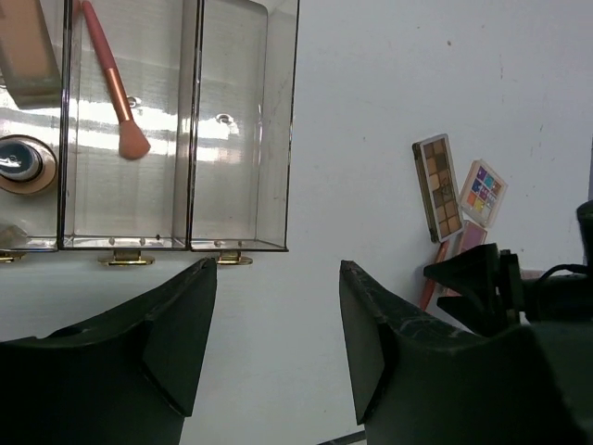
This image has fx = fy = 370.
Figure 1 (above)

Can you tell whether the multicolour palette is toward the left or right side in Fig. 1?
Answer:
Right.
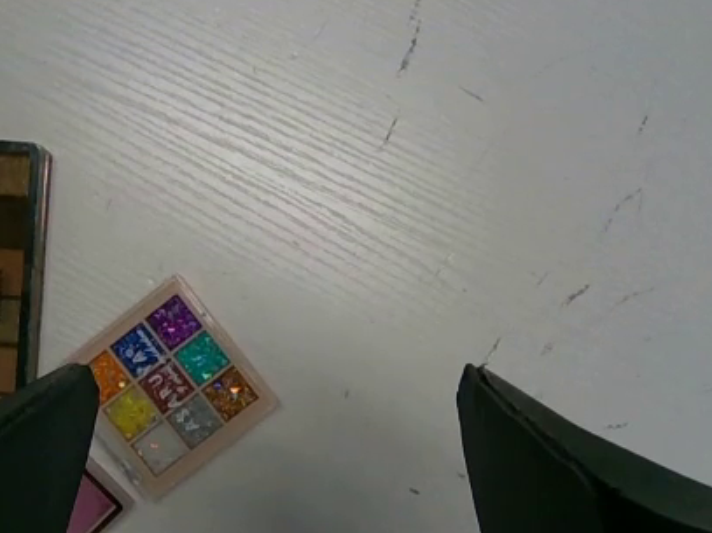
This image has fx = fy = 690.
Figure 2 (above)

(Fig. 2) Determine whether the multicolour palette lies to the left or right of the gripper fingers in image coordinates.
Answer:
Left.
